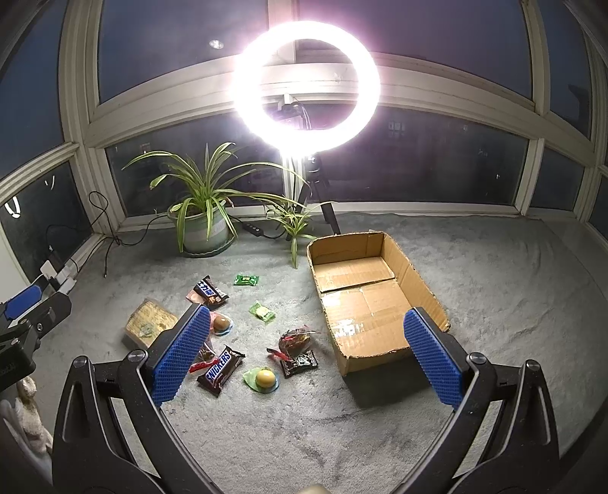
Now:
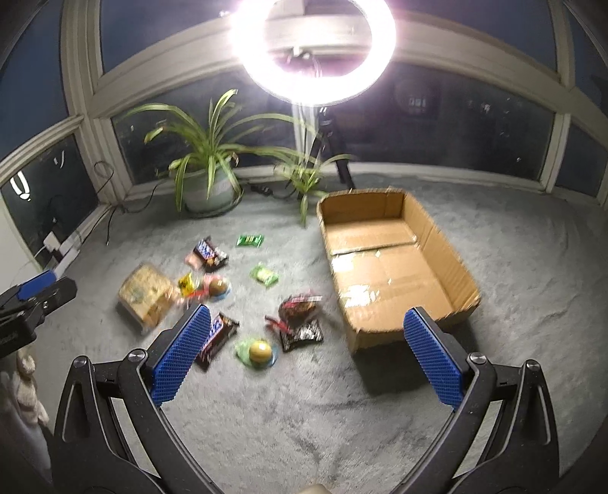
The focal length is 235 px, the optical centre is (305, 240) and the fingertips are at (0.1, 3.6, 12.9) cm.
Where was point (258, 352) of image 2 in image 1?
[263, 379]
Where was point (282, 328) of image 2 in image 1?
[282, 358]
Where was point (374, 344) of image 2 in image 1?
[361, 368]
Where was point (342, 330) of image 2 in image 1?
[333, 357]
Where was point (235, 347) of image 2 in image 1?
[242, 375]
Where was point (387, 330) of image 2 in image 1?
[371, 355]
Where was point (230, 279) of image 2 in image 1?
[232, 315]
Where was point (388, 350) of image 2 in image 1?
[374, 372]
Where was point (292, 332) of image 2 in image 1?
[292, 360]
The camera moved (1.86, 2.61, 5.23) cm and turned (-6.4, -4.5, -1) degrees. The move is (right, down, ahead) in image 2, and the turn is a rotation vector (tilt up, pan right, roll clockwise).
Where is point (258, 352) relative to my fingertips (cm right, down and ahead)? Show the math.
Match in image 1: (263, 379)
Lens distortion: too large to triangulate
Estimated depth ≈ 24.7 cm
Right of the camera ≈ -5.5 cm
Down from the camera ≈ 13.1 cm
From the fingertips = (right, down, depth) − fingertips = (-5.5, 13.1, 24.7) − (0.1, 3.6, 12.9) = (-5.6, 9.5, 11.8) cm
If I closed now, would that point be between the fingertips? no
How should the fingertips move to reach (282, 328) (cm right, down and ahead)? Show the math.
Match in image 1: (282, 358)
Lens distortion: small
With the camera's turn undone = (282, 358) rotated by (6.4, 4.5, 1) degrees = (299, 326)
Parallax in x = 299 − 282 = 17 px
Pixels from centre = 299 − 305 = -6 px
Depth = (focal length × move right − pixels from centre × move ahead) ÷ parallax = (235 × 1.86 − (-6) × 5.23) ÷ 17 = (437.1 − (-31.38)) ÷ 17 = 468.48 ÷ 17 = 27.6 cm
Right of the camera ≈ -2.8 cm
Down from the camera ≈ 10.9 cm
From the fingertips = (right, down, depth) − fingertips = (-2.8, 10.9, 27.6) − (0.1, 3.6, 12.9) = (-2.9, 7.3, 14.7) cm
If I closed now, would that point be between the fingertips? no
